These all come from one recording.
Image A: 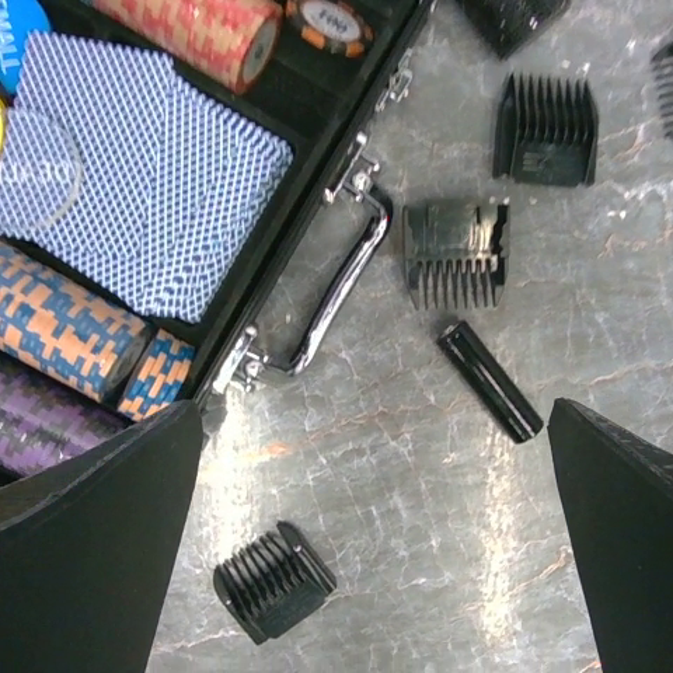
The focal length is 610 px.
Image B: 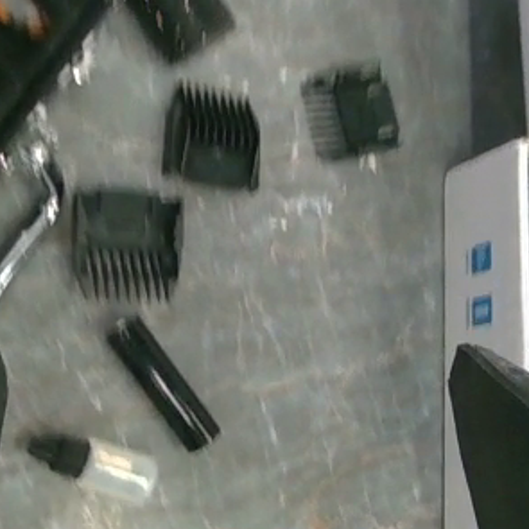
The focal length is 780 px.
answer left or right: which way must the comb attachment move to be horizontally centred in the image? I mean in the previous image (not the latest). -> Left
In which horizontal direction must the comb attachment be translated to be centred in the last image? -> Right
